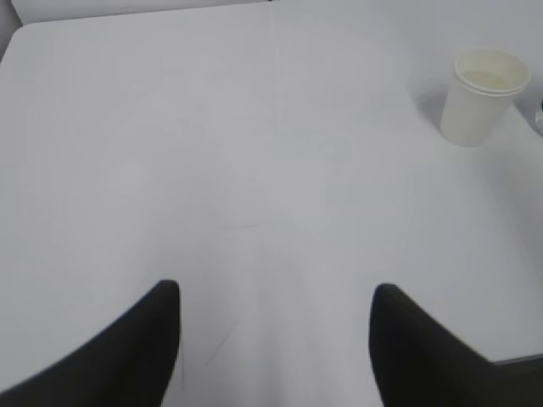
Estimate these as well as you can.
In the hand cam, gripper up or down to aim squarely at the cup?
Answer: up
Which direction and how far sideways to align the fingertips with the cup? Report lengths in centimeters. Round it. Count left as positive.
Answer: -22
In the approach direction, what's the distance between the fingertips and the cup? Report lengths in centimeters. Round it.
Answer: 35
